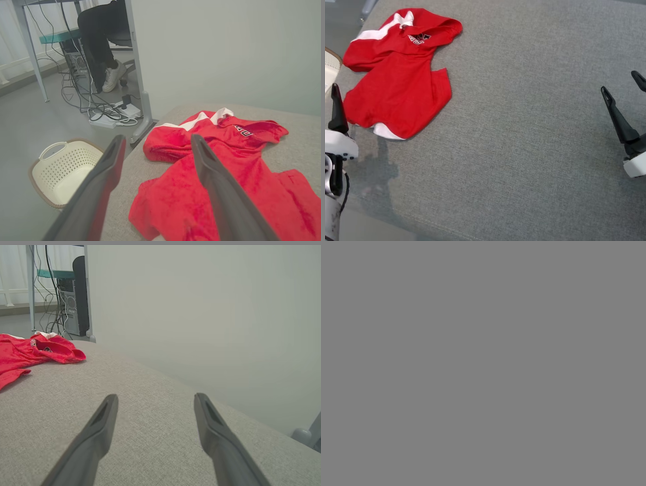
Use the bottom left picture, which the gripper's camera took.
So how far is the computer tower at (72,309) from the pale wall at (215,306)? approx. 1.148 m
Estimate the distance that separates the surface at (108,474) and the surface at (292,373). approx. 0.486 m
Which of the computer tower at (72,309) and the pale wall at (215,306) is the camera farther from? the computer tower
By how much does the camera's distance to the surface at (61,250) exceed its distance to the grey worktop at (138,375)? approx. 1.498 m
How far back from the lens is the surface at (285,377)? approx. 0.488 m
